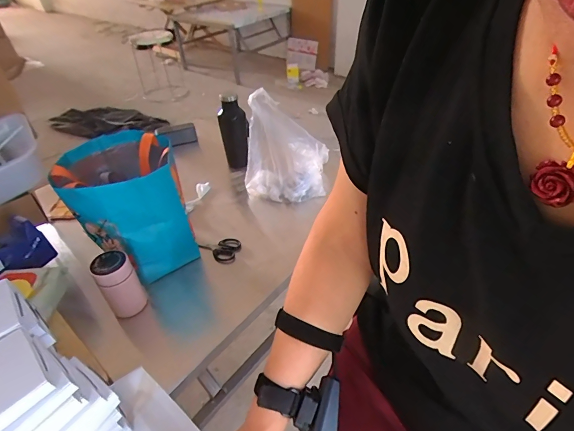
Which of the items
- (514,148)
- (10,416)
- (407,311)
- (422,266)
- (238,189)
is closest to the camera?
(514,148)

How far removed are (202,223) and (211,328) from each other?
0.909 ft

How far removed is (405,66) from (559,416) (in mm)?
237

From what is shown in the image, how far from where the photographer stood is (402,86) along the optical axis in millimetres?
239

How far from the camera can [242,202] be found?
96.1 centimetres

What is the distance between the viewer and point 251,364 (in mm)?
846

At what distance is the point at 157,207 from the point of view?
653 millimetres

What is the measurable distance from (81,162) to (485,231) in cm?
74.2

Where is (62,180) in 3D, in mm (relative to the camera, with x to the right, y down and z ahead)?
(-407, -64, 626)

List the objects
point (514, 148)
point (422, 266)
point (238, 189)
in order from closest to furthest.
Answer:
point (514, 148) < point (422, 266) < point (238, 189)

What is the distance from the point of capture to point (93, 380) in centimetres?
42.7

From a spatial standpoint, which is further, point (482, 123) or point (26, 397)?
point (26, 397)

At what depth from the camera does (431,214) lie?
0.244m

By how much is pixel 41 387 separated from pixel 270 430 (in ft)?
0.749

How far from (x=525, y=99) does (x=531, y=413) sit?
20.3 cm

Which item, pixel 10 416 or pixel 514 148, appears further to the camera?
pixel 10 416

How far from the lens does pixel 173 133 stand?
1202 mm

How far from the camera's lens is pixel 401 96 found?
242 mm

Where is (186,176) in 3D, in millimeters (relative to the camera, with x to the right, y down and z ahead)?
(-339, -130, 1164)

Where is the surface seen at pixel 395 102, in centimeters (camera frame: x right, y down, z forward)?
(7.8, -8.1, 24.7)

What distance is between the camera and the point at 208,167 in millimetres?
1230

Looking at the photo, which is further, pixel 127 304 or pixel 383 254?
pixel 127 304

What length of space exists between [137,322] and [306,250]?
446mm
